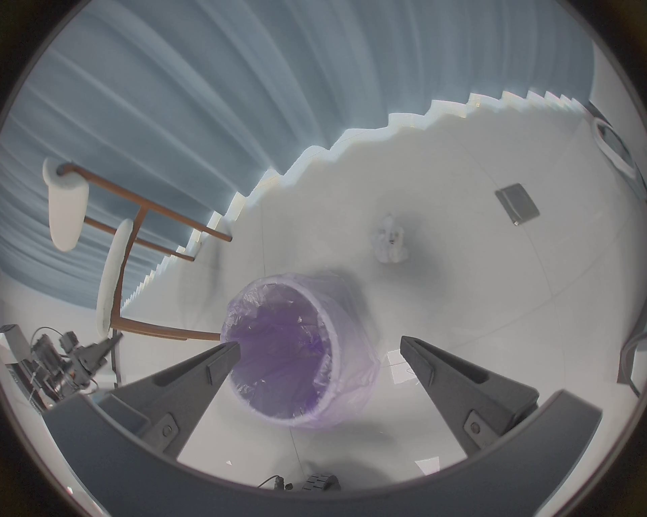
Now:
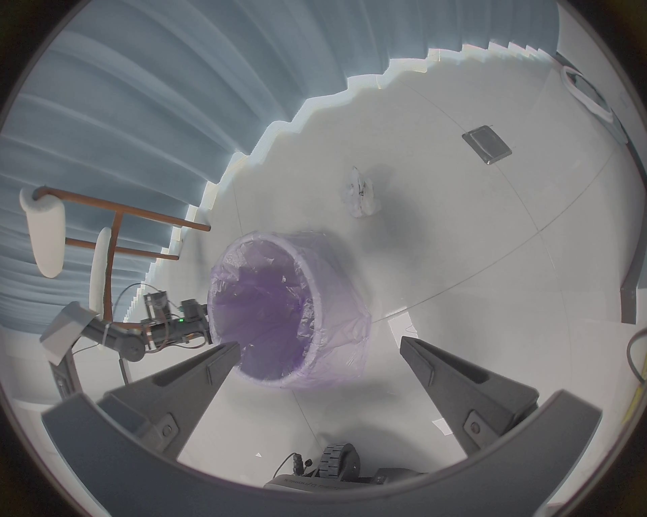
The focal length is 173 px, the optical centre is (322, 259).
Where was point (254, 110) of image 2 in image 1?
[294, 131]
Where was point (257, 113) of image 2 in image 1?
[296, 135]
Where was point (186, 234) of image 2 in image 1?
[206, 238]
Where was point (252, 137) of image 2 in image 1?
[288, 158]
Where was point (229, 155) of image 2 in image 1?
[262, 171]
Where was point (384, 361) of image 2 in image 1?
[384, 406]
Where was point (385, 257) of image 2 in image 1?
[403, 307]
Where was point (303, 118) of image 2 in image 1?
[341, 148]
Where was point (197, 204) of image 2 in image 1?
[222, 213]
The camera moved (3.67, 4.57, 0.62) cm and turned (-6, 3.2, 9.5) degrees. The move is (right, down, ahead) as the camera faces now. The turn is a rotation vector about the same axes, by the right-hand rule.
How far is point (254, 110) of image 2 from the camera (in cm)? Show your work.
In image 1: (294, 131)
Lens distortion: too large to triangulate
Depth by eye ≈ 52.3 cm
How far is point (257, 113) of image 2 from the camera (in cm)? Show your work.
In image 1: (296, 135)
Lens distortion: too large to triangulate
Depth by eye ≈ 54.0 cm
